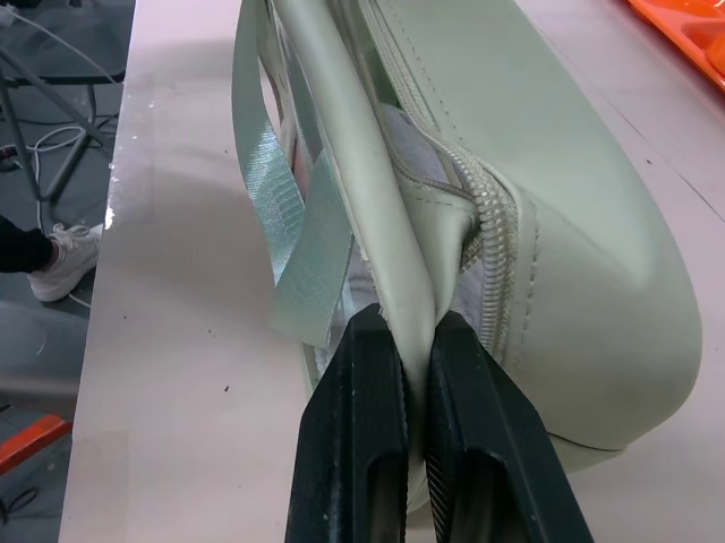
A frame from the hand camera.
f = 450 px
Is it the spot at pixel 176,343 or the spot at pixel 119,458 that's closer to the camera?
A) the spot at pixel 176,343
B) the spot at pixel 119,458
B
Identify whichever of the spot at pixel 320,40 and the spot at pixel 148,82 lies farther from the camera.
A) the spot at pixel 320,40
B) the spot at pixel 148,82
B
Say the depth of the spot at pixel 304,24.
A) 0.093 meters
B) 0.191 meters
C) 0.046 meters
A
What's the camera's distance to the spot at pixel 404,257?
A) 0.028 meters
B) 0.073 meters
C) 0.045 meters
B
